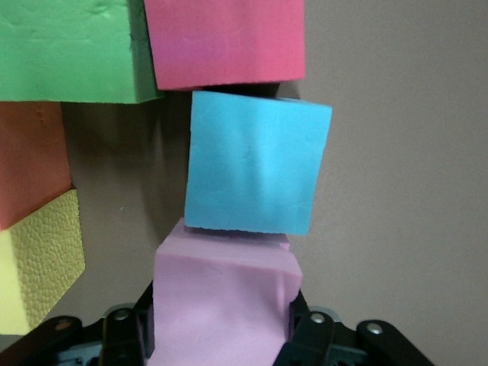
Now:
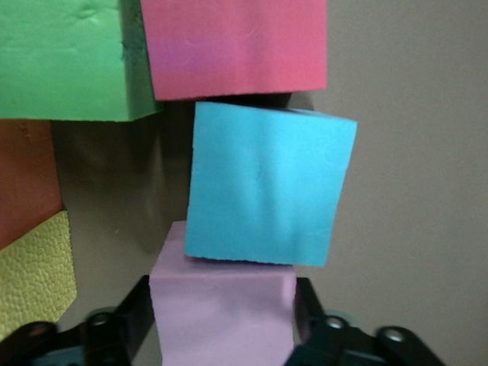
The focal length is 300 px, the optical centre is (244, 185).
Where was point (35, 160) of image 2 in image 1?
[48, 142]
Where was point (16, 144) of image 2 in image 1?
[33, 126]
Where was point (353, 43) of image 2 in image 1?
[336, 36]
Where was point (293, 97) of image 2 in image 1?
[282, 85]
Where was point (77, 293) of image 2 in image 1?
[85, 266]
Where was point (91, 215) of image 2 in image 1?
[98, 193]
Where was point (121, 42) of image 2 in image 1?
[129, 34]
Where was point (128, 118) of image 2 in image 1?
[135, 101]
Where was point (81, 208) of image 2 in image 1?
[89, 187]
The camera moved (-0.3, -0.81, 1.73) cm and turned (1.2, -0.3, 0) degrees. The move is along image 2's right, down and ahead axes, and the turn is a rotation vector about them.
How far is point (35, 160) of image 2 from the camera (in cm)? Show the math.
In image 1: (48, 142)
Lens distortion: small
Corrected for the turn = (48, 142) rotated by (-1.2, 0.3, 0) degrees = (51, 149)
Shift in x = 51 - 35 = 16 px
Pixels from centre = 51 - 244 = -193 px
Depth = (focal length * move right - pixels from centre * move ahead) / shift = (300 * (-0.3) - (-193) * 1.73) / 16 = (-90 - (-333.89)) / 16 = 243.89 / 16 = 15.2 cm
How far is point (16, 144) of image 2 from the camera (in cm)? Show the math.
In image 1: (33, 126)
Lens distortion: small
Corrected for the turn = (33, 126) rotated by (-1.2, 0.3, 0) degrees = (36, 133)
Shift in x = 36 - 16 = 20 px
Pixels from centre = 36 - 244 = -208 px
Depth = (focal length * move right - pixels from centre * move ahead) / shift = (300 * (-0.3) - (-208) * 1.73) / 20 = (-90 - (-359.84)) / 20 = 269.84 / 20 = 13.5 cm
